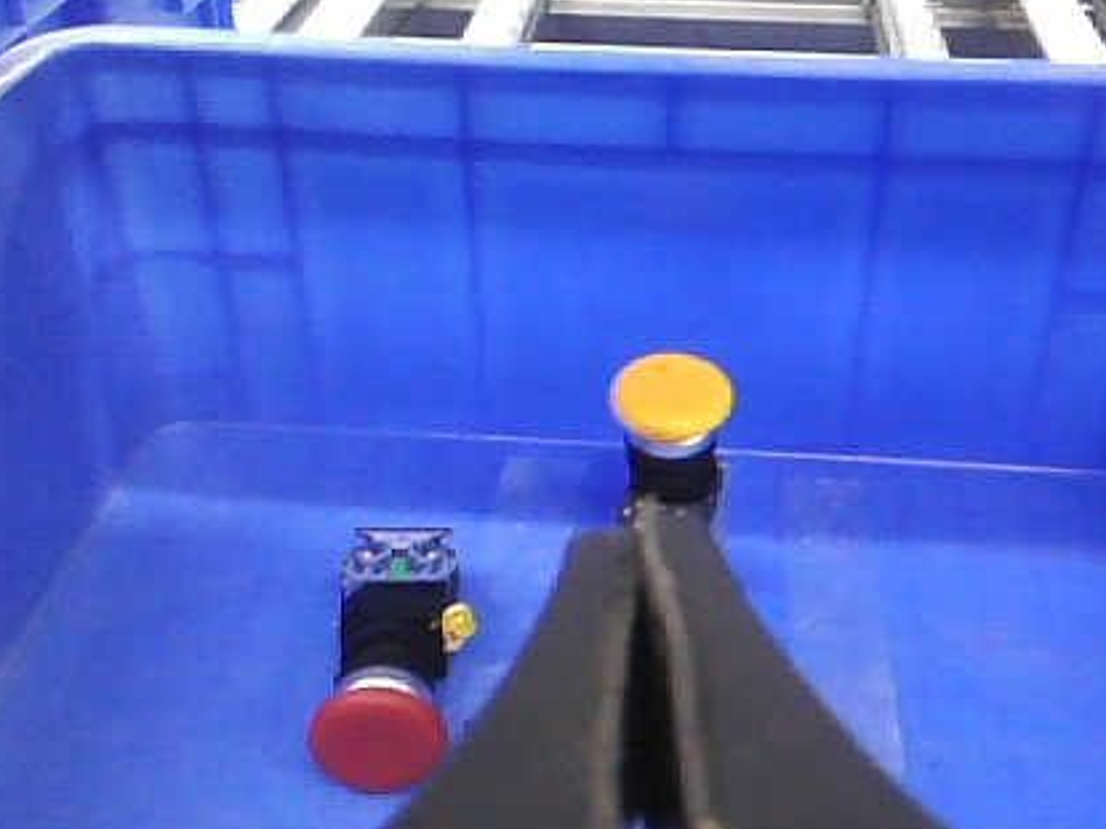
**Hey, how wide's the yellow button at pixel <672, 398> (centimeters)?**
roughly 3.7 cm

